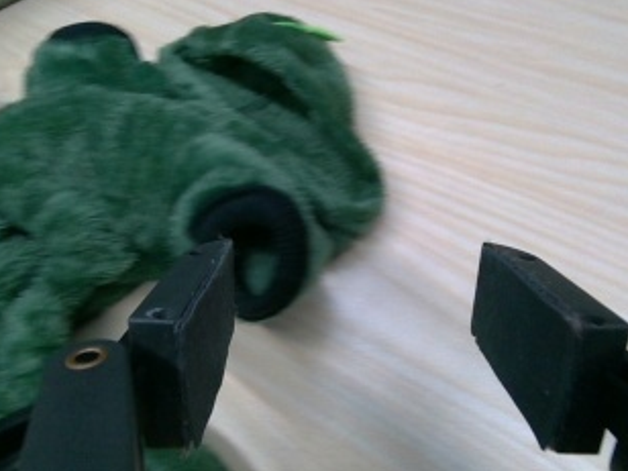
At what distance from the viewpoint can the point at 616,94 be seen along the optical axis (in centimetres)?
23.2

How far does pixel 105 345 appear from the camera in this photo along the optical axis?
68mm

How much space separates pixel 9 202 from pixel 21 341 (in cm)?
4.8

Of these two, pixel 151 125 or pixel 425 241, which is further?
pixel 425 241

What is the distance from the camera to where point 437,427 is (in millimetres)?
146

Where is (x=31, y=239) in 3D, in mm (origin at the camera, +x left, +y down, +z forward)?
(99, 1, 155)

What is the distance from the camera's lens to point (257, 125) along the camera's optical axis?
19.7cm

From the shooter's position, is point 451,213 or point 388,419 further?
point 451,213

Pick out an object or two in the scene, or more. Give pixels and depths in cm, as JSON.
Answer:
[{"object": "cuff", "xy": [262, 247], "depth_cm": 13.4}]

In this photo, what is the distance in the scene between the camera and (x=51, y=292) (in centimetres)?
15.0

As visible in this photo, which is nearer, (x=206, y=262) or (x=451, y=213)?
(x=206, y=262)

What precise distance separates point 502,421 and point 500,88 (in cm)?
17.4

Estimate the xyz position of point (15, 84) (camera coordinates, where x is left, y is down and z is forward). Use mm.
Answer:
(181, -91, 266)

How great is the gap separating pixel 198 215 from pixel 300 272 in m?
0.04

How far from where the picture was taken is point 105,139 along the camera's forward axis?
154 millimetres

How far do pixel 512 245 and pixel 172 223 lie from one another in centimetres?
13.5

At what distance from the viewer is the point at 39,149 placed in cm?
15.5

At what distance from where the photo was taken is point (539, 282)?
0.08 m
